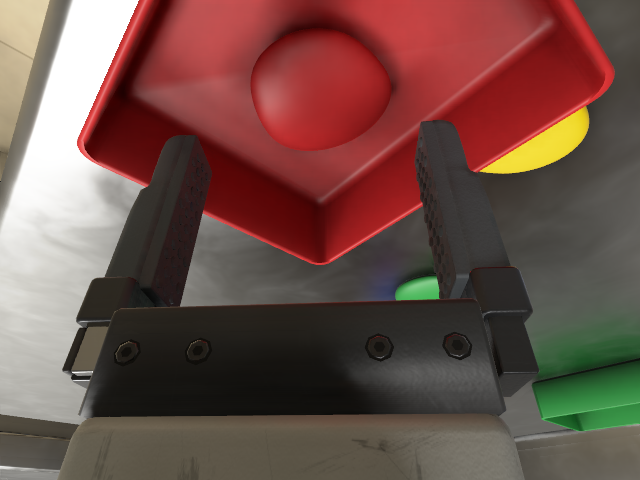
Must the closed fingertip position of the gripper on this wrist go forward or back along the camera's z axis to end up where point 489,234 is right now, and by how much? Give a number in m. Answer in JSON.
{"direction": "back", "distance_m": 0.037}

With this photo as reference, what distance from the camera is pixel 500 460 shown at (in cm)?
5.5

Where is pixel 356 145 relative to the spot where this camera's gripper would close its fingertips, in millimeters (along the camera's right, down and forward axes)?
(21, -16, 63)

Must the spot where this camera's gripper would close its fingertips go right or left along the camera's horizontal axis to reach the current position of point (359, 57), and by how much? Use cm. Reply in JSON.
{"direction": "right", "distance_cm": 1.8}

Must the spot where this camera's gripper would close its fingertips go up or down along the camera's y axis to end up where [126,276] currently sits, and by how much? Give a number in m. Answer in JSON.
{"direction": "down", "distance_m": 0.038}

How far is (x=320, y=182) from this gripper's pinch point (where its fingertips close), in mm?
83

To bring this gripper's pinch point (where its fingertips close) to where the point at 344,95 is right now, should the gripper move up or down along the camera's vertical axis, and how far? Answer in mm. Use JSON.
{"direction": "up", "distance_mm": 26}

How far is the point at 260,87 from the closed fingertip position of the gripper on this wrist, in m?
0.041

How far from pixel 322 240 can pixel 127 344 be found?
143 millimetres

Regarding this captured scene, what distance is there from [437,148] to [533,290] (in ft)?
0.833

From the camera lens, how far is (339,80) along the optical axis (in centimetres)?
14.7

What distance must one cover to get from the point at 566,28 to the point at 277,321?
142 mm

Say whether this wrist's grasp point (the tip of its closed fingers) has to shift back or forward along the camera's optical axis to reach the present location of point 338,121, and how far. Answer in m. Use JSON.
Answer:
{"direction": "forward", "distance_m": 0.034}

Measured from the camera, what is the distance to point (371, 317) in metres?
0.070

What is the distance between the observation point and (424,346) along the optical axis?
6.6 cm

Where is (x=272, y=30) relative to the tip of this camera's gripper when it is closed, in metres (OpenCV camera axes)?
(-0.014, -0.048, 0.019)

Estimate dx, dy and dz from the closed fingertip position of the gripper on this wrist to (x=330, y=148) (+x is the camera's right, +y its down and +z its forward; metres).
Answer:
(0.009, -0.015, 0.064)

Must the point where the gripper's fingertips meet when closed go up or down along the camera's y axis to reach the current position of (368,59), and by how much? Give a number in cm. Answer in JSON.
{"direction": "up", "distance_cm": 3.8}

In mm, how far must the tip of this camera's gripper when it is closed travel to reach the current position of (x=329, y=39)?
44

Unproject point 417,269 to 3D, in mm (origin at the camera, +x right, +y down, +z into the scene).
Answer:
(72, 22, 288)
